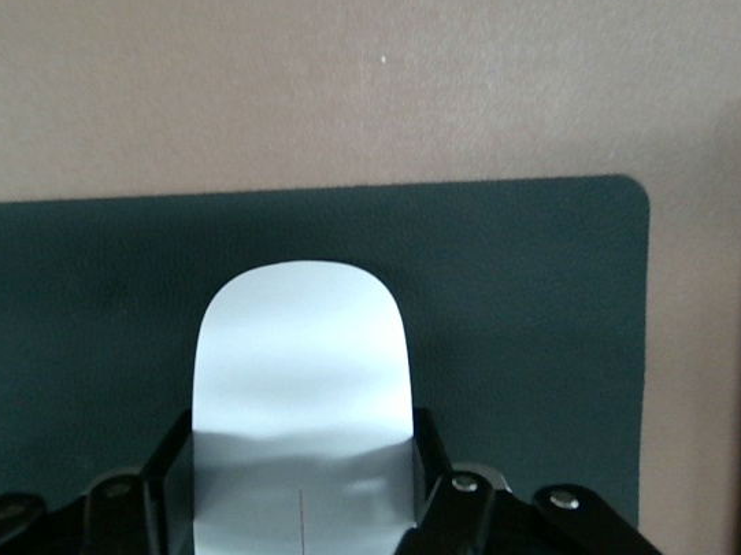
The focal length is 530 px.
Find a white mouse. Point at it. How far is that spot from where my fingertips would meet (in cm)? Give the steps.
Where the fingertips would meet: pixel (307, 432), depth: about 16.4 cm
White mouse: pixel (303, 389), depth: about 13.4 cm
Ahead = object depth - fingertip depth = 13.4 - 16.4 = -3.0 cm
Right of the fingertips: about 0.1 cm
Down from the fingertips: about -2.2 cm
Distance = sqrt(ahead^2 + right^2 + down^2) = sqrt((-3.0)^2 + 0.1^2 + (-2.2)^2) = 3.7 cm
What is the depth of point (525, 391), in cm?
16.7
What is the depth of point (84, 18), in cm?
14.2
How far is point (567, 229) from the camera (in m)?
0.16
